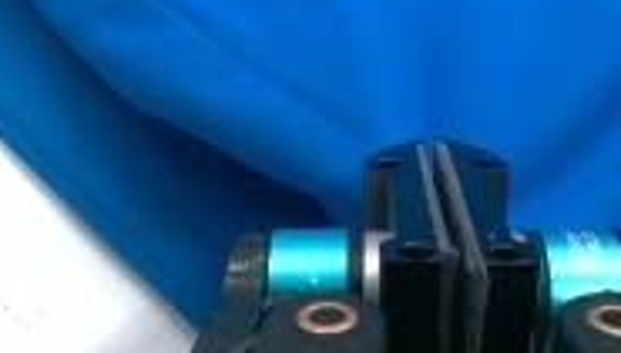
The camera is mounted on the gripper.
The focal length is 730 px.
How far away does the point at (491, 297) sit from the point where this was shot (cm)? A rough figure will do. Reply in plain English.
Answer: The point at (491, 297) lies at roughly 8 centimetres from the camera.
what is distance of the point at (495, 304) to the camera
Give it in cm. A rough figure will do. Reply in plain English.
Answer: Along the camera's viewing axis, the point at (495, 304) is 8 centimetres out.
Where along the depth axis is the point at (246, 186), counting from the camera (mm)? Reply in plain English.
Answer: Looking through the camera, the point at (246, 186) is about 140 millimetres away.
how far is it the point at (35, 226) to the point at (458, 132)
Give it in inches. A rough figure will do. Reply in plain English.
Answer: The point at (35, 226) and the point at (458, 132) are 3 inches apart.
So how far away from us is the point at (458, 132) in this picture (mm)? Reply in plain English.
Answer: The camera sees the point at (458, 132) at a depth of 139 millimetres.
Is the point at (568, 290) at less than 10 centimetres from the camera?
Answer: Yes
